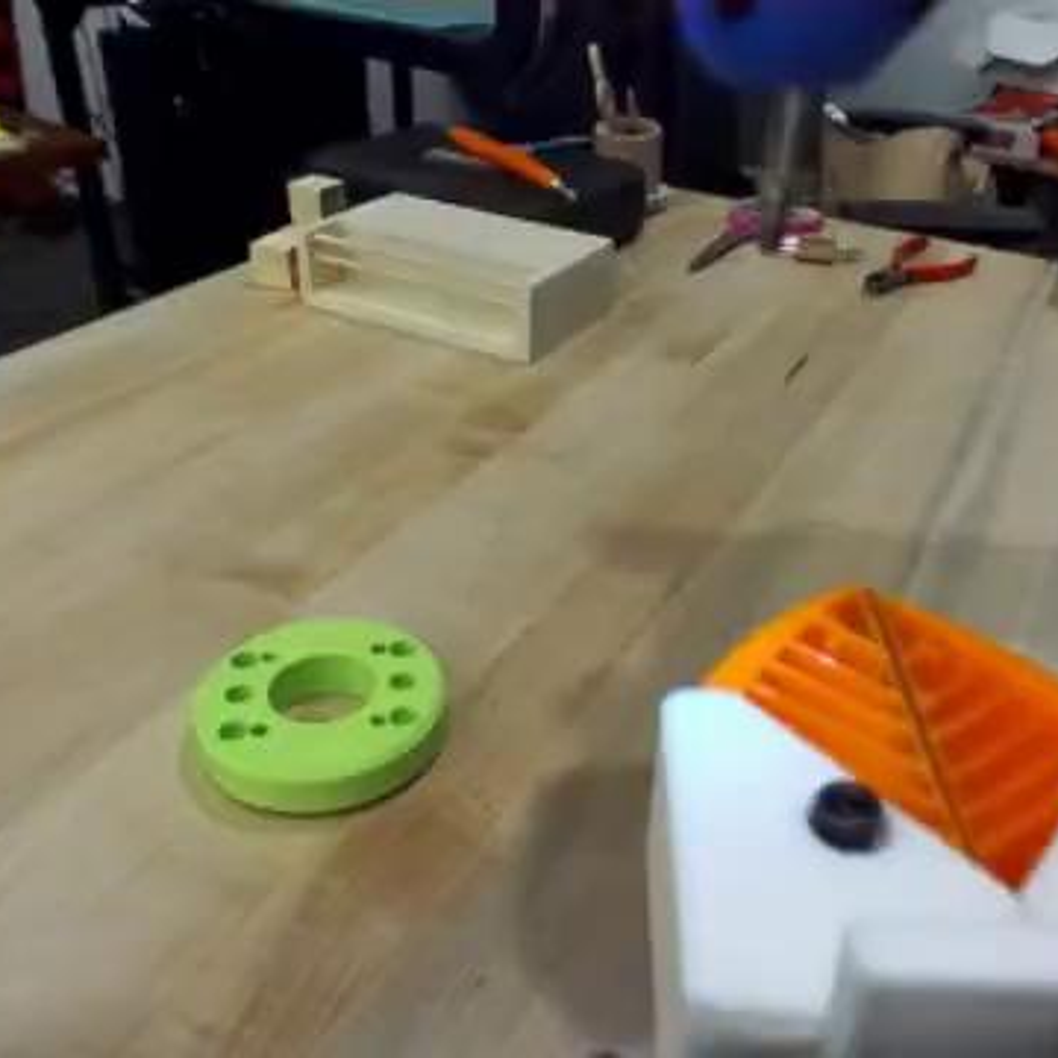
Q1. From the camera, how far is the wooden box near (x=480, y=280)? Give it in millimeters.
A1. Approximately 687mm.

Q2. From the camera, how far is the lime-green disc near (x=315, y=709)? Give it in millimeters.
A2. Approximately 401mm.

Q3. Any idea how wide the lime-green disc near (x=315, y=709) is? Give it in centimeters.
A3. Close to 8.6cm.

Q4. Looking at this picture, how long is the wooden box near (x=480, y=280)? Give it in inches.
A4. Maybe 8.4in.

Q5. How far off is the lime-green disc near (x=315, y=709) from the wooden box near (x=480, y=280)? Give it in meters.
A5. They're about 0.368m apart.

